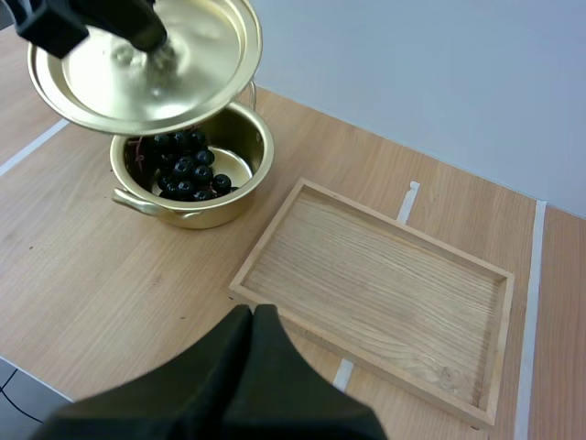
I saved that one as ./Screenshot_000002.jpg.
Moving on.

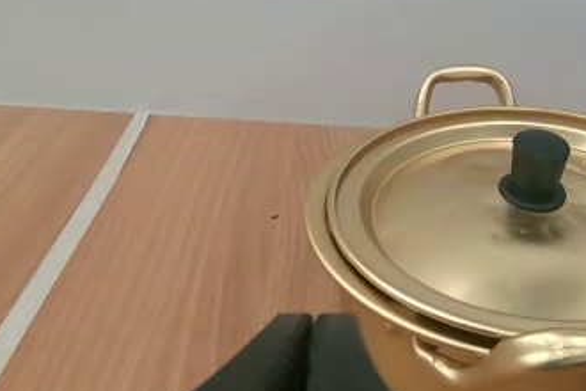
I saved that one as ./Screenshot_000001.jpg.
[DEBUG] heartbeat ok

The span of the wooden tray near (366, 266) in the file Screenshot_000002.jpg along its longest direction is 259 mm.
